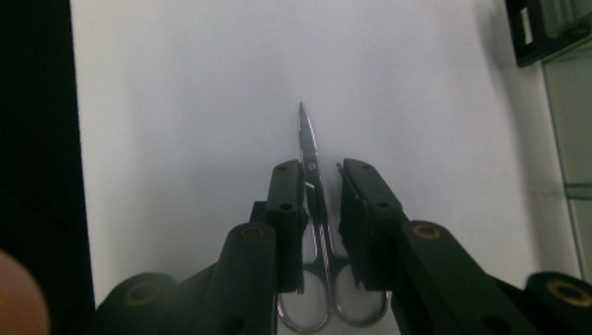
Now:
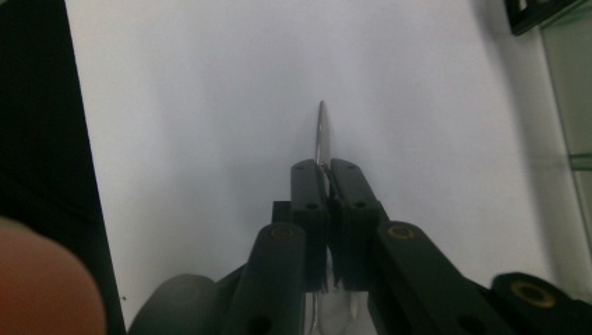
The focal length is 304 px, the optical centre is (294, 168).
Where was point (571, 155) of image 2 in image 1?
[567, 184]
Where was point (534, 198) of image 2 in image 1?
[530, 224]
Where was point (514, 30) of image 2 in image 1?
[519, 61]
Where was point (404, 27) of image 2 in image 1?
[415, 49]
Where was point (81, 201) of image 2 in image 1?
[63, 198]
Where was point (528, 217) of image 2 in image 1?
[525, 242]
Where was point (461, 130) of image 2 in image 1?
[465, 153]
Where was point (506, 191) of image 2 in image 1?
[504, 216]
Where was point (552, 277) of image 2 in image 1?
hidden
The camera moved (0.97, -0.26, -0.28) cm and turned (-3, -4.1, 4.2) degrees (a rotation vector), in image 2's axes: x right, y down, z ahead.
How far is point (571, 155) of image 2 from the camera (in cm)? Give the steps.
Match in image 1: (567, 184)
Lens distortion: small
With the camera's turn undone = (567, 184) rotated by (3, 4.1, -4.2) degrees = (609, 146)
Shift in x = 609 - 571 = 38 px
Pixels from centre = 609 - 294 = 315 px
Depth = (focal length * move right - pixels from centre * move ahead) / shift = (304 * 0.97 - 315 * (-0.28)) / 38 = (294.88 - (-88.2)) / 38 = 383.08 / 38 = 10.1 cm
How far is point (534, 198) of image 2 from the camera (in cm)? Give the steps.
Match in image 1: (530, 224)
Lens distortion: small
With the camera's turn undone = (530, 224) rotated by (3, 4.1, -4.2) degrees = (568, 191)
Shift in x = 568 - 534 = 34 px
Pixels from centre = 568 - 294 = 274 px
Depth = (focal length * move right - pixels from centre * move ahead) / shift = (304 * 0.97 - 274 * (-0.28)) / 34 = (294.88 - (-76.72)) / 34 = 371.6 / 34 = 10.9 cm
